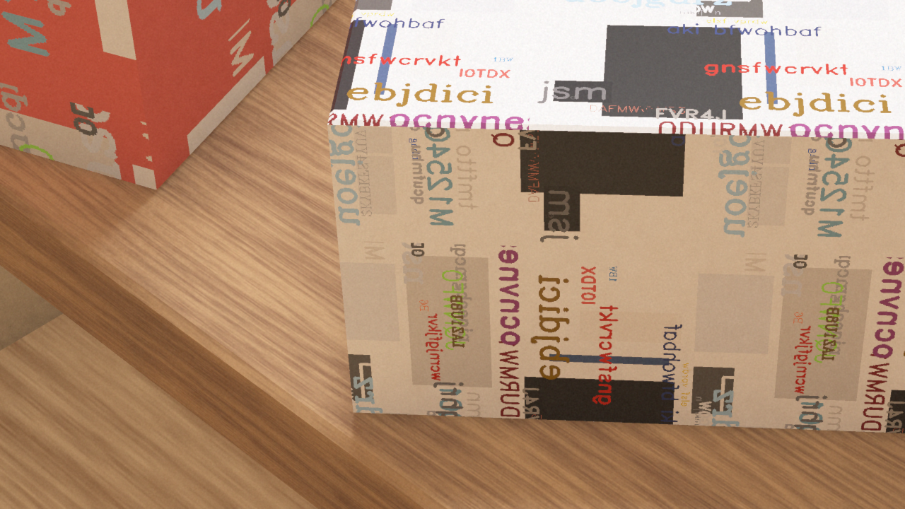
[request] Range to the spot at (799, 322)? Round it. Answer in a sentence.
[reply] It's roughly 16 inches from the lens.
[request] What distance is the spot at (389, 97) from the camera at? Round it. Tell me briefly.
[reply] Roughly 16 inches.
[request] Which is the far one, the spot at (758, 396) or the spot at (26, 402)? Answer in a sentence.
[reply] It's the spot at (26, 402).
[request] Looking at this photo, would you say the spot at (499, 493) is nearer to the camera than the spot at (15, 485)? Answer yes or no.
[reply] Yes
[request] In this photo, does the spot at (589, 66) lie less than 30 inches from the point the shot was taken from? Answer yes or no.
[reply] Yes
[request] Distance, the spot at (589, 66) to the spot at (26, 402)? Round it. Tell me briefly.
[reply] About 42 inches, straight-line.
